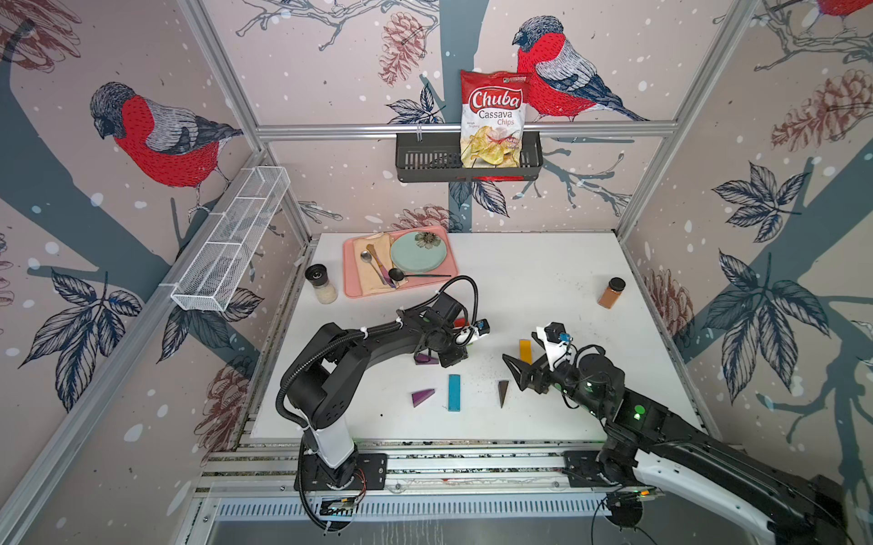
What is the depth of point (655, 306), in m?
1.08
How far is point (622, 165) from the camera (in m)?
1.05
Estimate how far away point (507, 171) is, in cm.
88.8
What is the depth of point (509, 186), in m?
1.13
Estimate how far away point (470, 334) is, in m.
0.79
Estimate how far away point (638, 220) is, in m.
1.18
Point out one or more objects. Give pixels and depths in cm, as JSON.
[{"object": "beige napkin on tray", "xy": [371, 284], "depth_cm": 107.8}, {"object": "black ladle spoon", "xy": [395, 274], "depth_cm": 108.8}, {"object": "silver spoon", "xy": [366, 255], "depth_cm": 114.5}, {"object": "teal long block", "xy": [454, 380], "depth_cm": 87.7}, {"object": "pink tray", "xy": [386, 259], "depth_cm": 113.8}, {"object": "brown spice jar black lid", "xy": [607, 299], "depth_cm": 99.1}]
